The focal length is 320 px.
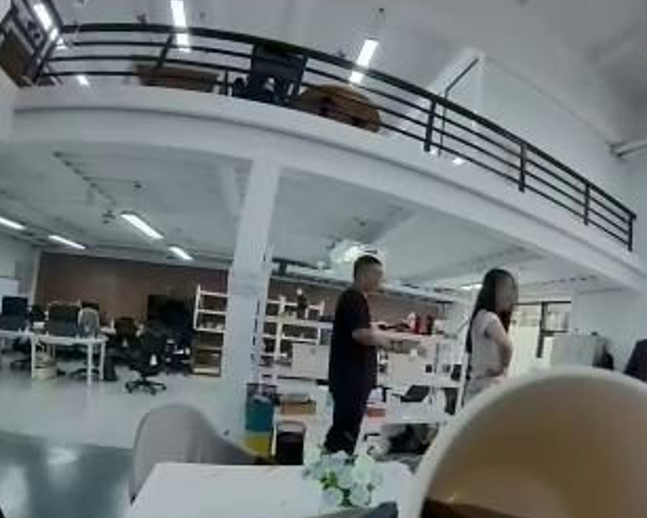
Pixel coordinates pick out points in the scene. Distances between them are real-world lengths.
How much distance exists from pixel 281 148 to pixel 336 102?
96.2 centimetres

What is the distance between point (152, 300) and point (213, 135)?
15.608 feet

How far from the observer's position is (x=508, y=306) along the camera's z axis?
165.7 centimetres

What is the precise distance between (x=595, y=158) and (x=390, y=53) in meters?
3.657

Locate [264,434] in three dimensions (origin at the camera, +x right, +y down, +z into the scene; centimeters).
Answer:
(-48.3, 124.3, 211.5)

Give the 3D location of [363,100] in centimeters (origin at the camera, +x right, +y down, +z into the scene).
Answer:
(33.9, -160.3, 319.0)

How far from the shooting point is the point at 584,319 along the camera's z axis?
4182 mm

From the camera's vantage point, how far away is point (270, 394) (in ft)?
7.521

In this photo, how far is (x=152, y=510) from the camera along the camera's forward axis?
514 mm

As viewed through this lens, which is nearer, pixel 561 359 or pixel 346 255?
pixel 346 255

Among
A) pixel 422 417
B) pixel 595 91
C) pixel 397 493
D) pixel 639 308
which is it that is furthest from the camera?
pixel 595 91

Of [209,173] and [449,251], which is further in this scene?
[449,251]

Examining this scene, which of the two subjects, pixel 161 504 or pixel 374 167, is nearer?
pixel 161 504

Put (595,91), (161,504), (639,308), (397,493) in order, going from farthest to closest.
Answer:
(595,91) > (639,308) > (397,493) > (161,504)

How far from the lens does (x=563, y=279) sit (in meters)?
4.602

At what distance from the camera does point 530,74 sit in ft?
12.147

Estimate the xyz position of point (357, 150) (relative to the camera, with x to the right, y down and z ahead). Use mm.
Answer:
(257, -915, 2727)

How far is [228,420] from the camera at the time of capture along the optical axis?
2188 millimetres

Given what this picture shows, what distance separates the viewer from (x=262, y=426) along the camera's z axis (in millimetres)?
2128

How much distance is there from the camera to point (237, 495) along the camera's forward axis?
0.605 meters

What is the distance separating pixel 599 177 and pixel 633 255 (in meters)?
1.339

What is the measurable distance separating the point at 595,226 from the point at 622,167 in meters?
1.691

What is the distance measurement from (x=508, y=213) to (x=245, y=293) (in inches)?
102.98
